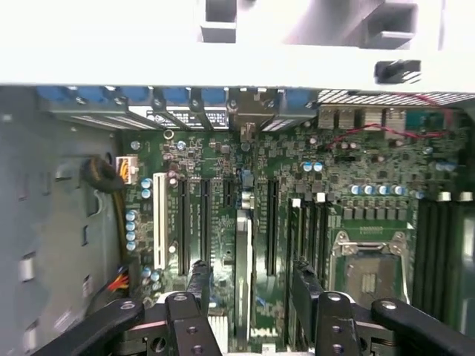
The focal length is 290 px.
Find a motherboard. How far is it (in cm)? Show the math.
Position in the image: (329, 190)
Endpoints: (127, 249), (427, 215)
Apparent size = √((427 - 127)² + (249 - 215)²) = 302 px
Actual size ≈ 28.2 cm
Distance = focal length × actual size / apparent size = 290 × 28.2 / 302 = 27.1 cm
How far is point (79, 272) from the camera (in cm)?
20.3
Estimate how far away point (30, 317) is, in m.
0.154
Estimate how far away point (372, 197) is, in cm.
27.4
